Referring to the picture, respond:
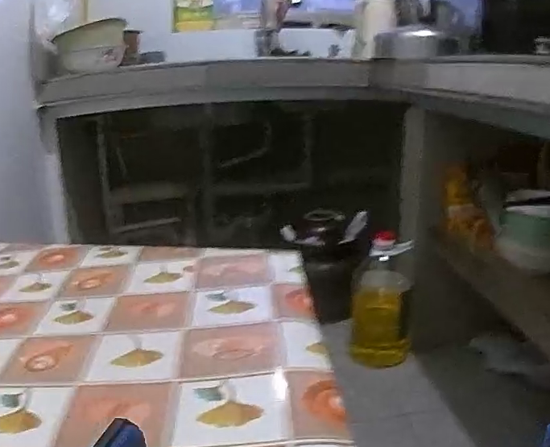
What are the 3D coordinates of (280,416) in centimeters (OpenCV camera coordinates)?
(0.2, 14.8, 36.3)

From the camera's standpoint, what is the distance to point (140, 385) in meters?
0.416

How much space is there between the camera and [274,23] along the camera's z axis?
1.620 m

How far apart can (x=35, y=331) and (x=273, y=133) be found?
1177 millimetres

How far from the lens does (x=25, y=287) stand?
64.6 centimetres

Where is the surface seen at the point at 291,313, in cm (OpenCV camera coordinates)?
(1.8, 9.8, 53.8)

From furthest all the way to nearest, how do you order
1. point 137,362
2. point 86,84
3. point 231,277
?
point 86,84, point 231,277, point 137,362

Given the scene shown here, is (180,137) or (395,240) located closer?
(395,240)

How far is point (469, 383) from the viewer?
1121 mm

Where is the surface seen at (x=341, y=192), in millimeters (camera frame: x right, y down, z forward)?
(226, -106, 1688)

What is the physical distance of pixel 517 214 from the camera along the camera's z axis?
88.0 cm

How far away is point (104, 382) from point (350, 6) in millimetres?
1833

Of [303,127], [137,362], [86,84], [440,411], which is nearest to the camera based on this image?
[137,362]

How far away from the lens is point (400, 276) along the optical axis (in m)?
1.205

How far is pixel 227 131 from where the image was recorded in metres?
1.597

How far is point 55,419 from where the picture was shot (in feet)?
1.208

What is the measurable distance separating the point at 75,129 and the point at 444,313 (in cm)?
122.3

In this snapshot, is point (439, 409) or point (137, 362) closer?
point (137, 362)

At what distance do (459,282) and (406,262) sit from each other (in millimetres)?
162

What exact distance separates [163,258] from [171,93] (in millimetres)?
679

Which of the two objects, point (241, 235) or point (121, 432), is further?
point (241, 235)

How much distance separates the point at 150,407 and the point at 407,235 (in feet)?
3.152

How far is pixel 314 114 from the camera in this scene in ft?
5.146
